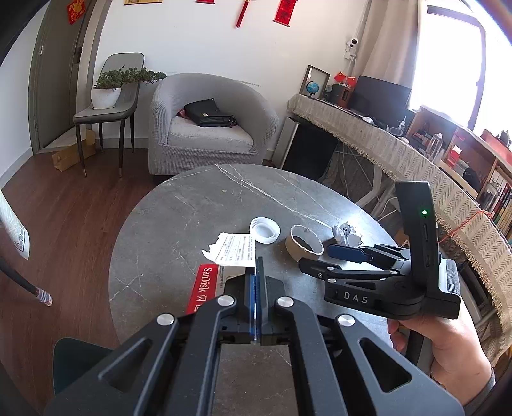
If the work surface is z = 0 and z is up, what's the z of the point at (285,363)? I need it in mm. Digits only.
0

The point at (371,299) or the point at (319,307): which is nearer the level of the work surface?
point at (319,307)

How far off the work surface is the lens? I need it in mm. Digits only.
177

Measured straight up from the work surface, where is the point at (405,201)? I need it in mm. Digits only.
146

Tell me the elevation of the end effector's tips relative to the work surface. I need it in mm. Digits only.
73

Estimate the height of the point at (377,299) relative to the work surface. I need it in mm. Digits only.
86

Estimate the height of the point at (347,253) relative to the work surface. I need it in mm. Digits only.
35

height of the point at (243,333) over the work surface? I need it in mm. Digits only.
101

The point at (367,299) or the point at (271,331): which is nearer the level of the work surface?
point at (367,299)

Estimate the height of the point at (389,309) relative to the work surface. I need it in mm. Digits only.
89

